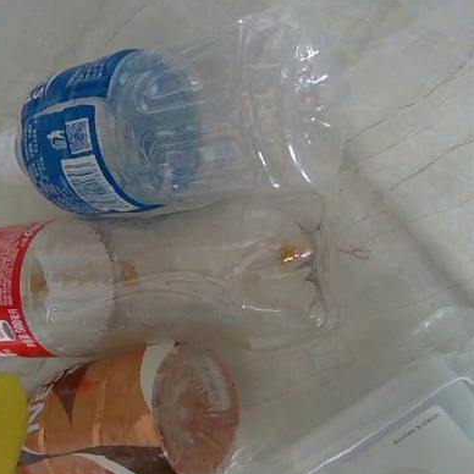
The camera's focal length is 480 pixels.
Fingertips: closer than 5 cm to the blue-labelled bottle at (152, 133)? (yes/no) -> No.
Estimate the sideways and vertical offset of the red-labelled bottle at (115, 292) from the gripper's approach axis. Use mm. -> Left: 59 mm, then down: 42 mm.
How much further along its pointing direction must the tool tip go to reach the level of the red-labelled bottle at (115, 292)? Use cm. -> Roughly 9.2 cm.
